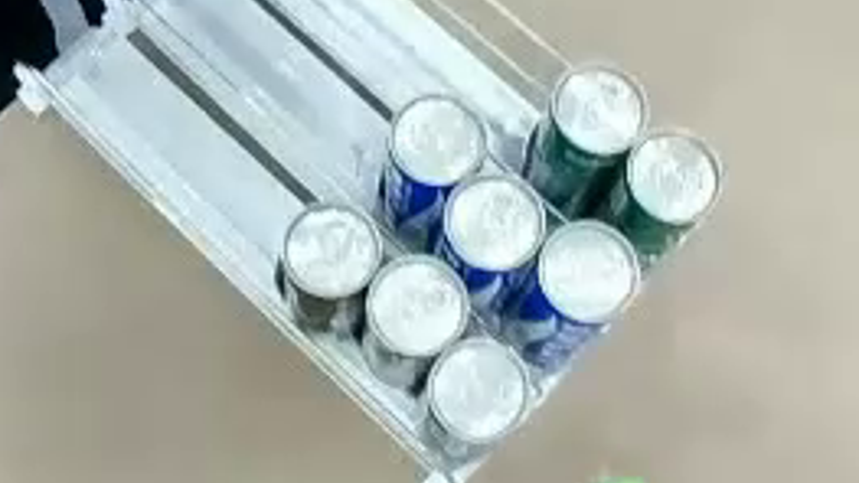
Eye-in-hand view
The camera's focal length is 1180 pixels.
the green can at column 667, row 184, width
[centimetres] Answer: Approximately 6.4 centimeters
